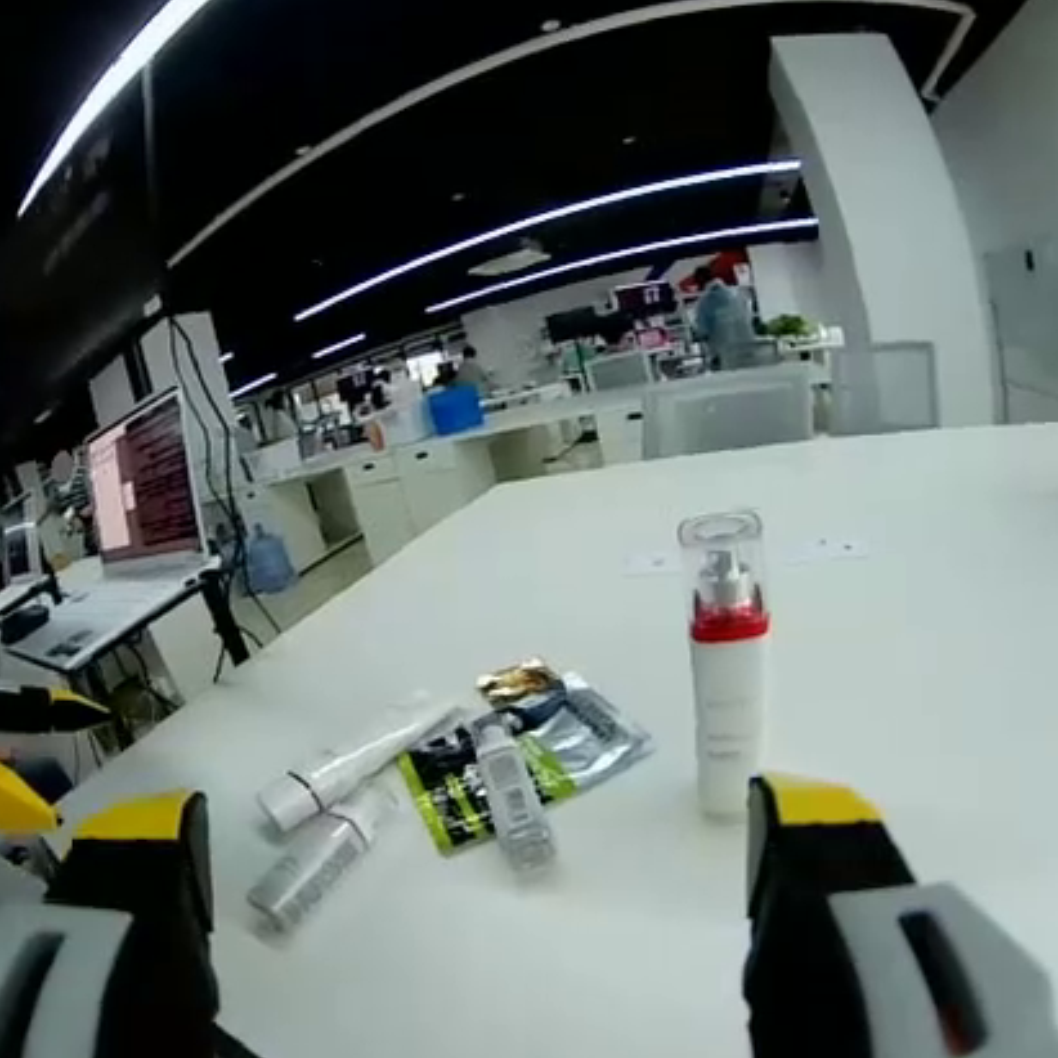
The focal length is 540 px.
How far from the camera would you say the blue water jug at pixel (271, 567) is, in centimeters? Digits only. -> 354.3
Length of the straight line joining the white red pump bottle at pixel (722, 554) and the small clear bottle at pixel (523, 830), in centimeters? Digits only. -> 17.2
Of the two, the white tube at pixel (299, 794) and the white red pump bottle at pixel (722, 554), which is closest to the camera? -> white red pump bottle
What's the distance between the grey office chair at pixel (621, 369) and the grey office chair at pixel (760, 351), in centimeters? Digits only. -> 109.1
